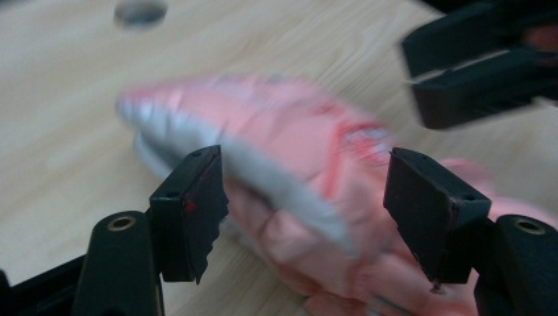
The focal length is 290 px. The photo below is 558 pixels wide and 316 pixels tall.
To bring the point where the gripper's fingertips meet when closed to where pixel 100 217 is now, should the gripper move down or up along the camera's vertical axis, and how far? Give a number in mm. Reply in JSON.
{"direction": "down", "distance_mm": 30}

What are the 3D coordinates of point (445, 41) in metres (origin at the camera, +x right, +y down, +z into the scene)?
(0.089, -0.061, 0.149)

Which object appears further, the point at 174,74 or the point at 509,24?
the point at 174,74

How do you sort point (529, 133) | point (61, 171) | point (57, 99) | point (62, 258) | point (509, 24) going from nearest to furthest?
point (509, 24), point (62, 258), point (61, 171), point (57, 99), point (529, 133)

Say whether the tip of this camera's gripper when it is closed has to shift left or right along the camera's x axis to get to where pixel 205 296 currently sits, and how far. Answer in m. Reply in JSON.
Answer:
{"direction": "left", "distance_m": 0.050}

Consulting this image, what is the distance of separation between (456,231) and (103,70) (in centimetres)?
26.2

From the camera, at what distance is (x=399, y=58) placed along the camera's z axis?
0.266 metres

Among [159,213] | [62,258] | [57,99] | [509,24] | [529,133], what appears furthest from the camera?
[529,133]

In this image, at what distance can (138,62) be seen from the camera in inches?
9.38

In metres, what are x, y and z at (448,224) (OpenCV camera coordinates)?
(0.038, 0.015, 0.064)

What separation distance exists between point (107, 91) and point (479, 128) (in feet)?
0.985

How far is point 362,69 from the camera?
0.255 m

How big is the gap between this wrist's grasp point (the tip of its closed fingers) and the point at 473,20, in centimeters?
11.8

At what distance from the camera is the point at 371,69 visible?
25.6cm

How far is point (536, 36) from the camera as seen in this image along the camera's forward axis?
0.414 feet

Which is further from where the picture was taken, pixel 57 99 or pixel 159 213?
pixel 57 99

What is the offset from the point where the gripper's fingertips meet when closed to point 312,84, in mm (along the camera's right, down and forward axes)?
(19, -68, 127)

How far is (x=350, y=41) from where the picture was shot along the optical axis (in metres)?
0.273

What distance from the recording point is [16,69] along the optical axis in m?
0.223

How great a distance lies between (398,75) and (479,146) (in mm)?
89

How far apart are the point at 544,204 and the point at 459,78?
0.171 metres

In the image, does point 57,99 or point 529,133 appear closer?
point 57,99

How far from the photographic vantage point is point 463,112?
103mm

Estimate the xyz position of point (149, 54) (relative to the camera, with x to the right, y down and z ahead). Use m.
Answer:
(-0.110, -0.088, 0.243)

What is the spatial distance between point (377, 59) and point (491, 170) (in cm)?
13.2

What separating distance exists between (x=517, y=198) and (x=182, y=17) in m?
0.317

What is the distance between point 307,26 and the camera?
0.279 meters
